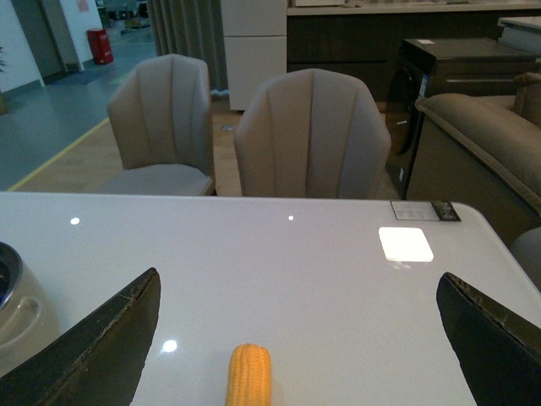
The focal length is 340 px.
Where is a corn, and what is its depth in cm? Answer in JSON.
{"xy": [249, 377], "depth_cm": 35.2}
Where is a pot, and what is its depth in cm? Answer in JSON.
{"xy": [19, 320], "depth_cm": 37.5}
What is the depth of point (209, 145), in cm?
139.1
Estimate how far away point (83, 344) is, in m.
0.07
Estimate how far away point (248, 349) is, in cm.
38.2
